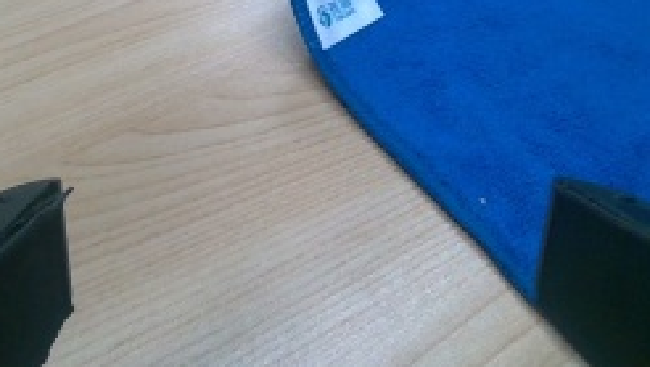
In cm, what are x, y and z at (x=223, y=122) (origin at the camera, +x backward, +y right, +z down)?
(-18.2, -3.3, -2.0)

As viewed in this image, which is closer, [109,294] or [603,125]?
[109,294]

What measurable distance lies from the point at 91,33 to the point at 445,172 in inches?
5.19

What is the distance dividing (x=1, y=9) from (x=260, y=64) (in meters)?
0.100

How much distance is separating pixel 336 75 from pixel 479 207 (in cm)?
6.3

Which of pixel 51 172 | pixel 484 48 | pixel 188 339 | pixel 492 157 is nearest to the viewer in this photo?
pixel 188 339

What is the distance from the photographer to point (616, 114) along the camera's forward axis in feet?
0.677

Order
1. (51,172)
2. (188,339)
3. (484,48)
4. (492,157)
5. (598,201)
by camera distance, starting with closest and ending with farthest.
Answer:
(598,201), (188,339), (51,172), (492,157), (484,48)

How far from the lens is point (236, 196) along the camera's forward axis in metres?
0.167

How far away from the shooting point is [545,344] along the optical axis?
0.512ft

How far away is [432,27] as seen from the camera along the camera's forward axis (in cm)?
22.0

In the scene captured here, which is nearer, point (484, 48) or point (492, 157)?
point (492, 157)

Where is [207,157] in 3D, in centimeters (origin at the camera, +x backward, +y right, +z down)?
(-17.3, -3.7, -0.8)

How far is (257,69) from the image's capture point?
0.197 m

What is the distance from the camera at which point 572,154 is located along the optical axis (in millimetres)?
194

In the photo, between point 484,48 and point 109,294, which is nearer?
point 109,294

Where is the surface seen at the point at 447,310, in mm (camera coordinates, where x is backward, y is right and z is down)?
(-157, 31, 33)

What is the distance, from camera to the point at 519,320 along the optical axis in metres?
0.159

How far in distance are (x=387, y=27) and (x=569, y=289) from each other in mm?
142

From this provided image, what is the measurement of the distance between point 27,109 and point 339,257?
110 millimetres

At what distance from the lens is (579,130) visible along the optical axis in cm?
20.0

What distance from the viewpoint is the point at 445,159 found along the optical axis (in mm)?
184

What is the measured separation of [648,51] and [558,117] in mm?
56
